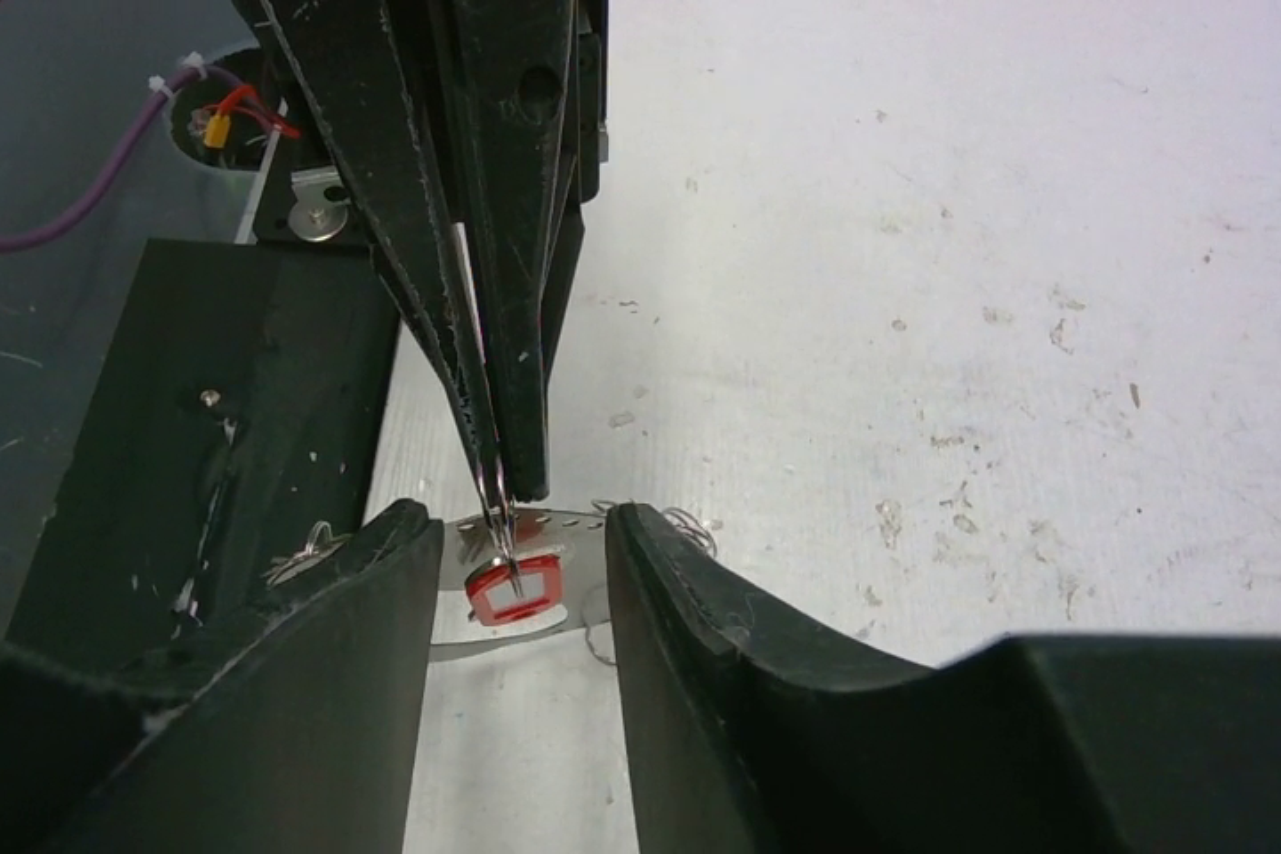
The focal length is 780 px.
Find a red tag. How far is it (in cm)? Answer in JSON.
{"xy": [500, 605], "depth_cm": 17.1}
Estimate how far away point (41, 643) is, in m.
0.31
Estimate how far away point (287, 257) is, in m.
0.39
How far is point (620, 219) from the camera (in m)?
0.40
